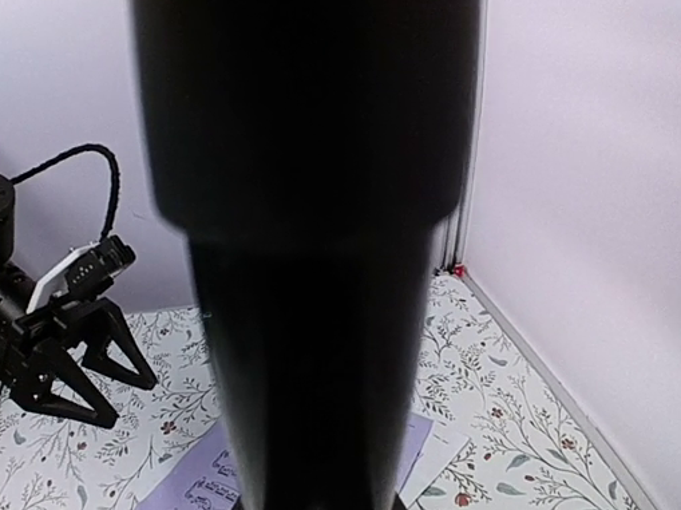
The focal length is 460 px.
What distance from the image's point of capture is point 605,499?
368 mm

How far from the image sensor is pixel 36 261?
64.1 centimetres

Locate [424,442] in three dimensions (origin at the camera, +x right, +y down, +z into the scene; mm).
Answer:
(92, 199, 455)

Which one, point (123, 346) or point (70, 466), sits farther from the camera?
point (70, 466)

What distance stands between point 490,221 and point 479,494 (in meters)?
0.42

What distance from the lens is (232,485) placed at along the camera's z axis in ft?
1.31

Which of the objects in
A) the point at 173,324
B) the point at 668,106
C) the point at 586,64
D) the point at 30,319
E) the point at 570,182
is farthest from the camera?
the point at 173,324

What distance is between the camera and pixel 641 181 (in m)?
0.39

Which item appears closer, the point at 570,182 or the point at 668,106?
the point at 668,106

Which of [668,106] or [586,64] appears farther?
[586,64]

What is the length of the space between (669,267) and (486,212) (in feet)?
1.17

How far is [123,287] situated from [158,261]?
0.261 feet

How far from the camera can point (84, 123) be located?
22.28 inches

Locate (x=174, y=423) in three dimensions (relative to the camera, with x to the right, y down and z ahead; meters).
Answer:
(-0.185, 0.190, 0.466)

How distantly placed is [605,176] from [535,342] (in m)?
0.26

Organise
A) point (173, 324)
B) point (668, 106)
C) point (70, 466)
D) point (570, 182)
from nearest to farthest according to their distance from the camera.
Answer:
point (668, 106), point (70, 466), point (570, 182), point (173, 324)

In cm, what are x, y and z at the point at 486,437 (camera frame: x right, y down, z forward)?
(16.2, 19.8, 45.8)

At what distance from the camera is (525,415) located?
0.48 metres

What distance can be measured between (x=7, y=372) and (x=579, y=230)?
59.4 cm

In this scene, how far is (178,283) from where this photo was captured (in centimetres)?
71.5

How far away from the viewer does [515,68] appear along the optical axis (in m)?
0.57

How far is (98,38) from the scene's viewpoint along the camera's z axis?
51.4 cm

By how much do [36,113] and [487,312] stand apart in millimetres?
734
